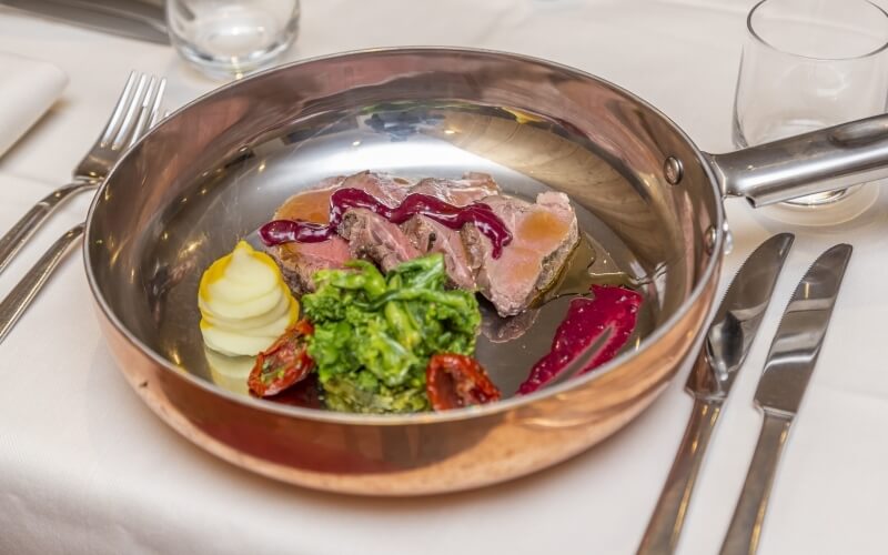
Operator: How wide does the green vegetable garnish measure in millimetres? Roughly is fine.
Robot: 65 millimetres
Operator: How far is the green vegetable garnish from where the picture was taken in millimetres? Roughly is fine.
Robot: 548 millimetres
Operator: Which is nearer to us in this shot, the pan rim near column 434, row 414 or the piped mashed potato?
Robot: the pan rim
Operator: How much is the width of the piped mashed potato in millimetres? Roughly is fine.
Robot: 41 millimetres
